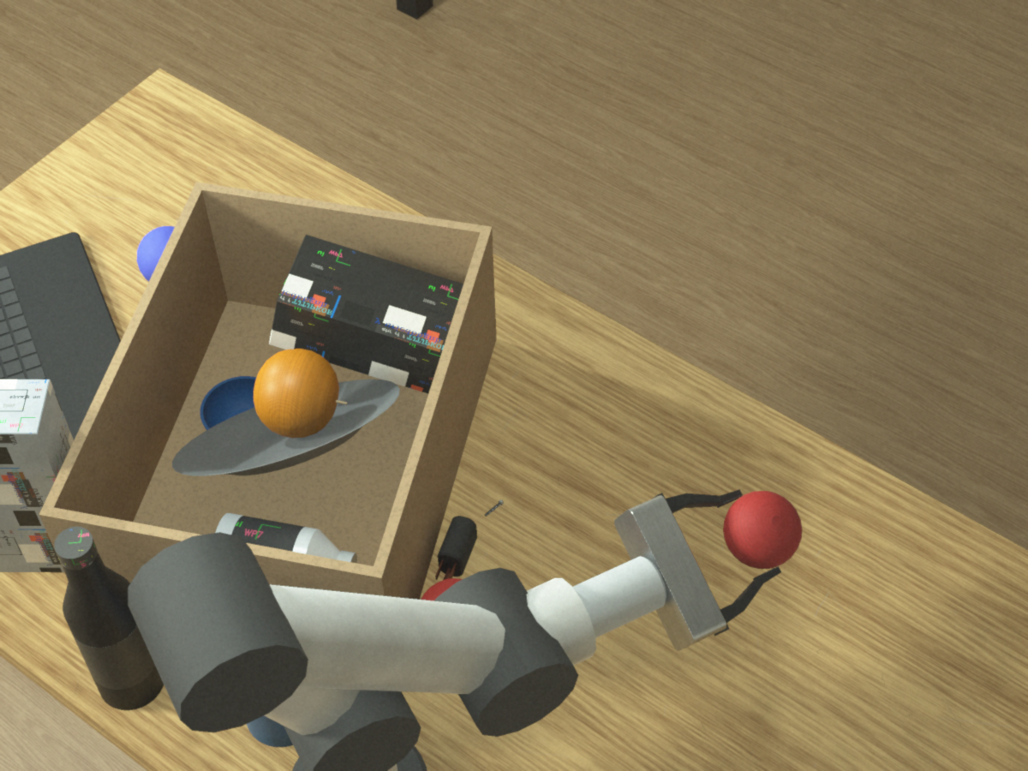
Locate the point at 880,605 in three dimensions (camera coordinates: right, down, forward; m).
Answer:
(0.337, 0.202, 1.531)

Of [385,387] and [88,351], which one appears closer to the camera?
[385,387]

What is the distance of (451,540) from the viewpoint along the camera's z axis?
1.54 metres

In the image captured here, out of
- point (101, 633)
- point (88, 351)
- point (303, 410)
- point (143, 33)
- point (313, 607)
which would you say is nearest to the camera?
point (313, 607)

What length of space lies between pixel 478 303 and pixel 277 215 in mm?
223

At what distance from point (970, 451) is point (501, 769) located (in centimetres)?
153.2

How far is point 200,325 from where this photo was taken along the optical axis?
66.67 inches

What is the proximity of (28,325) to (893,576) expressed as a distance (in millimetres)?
913

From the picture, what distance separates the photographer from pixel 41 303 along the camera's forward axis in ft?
5.77

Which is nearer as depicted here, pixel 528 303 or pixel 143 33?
pixel 528 303

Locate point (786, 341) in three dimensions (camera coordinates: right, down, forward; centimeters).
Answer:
(47.5, -7.7, 289.7)

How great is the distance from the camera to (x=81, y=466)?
145.4 cm

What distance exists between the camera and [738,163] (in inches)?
124.61

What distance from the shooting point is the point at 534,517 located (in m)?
1.60

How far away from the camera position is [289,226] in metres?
1.65

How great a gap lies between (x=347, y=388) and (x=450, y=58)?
1.86m

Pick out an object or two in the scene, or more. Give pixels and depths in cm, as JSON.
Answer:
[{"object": "bottle", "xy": [105, 624], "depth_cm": 136.7}, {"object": "box", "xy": [365, 313], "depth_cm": 156.3}]

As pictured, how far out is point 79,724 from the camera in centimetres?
247.4
